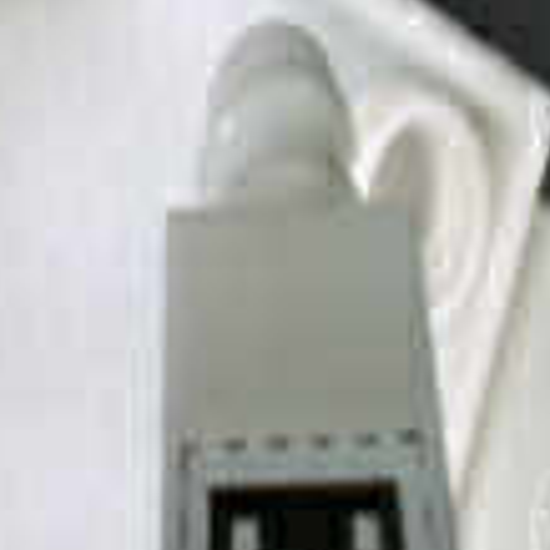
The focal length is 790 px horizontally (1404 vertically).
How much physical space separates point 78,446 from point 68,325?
0.02 meters

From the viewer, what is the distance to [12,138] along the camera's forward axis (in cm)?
19.0

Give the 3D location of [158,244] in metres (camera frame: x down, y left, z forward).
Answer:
(-0.004, 0.029, 0.200)

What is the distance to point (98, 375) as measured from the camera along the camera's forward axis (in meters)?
0.20

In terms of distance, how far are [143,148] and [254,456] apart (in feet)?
0.42

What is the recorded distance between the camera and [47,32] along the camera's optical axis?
0.19m

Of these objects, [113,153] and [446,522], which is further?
[113,153]

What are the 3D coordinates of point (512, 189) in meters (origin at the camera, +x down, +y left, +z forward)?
(-0.011, -0.056, 0.190)

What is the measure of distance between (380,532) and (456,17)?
14.8 centimetres

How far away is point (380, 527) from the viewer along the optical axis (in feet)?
0.24

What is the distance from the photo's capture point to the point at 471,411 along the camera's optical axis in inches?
7.85

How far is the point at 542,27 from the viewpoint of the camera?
0.697 ft

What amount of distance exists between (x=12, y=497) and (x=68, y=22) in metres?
0.07

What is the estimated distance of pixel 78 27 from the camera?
0.19m

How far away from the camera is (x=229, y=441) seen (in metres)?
0.08

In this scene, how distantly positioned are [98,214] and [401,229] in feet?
0.41

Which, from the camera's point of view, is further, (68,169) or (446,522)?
(68,169)

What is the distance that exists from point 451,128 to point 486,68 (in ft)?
0.04

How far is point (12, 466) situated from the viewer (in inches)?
7.93

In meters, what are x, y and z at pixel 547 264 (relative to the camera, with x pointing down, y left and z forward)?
(-0.001, -0.068, 0.201)
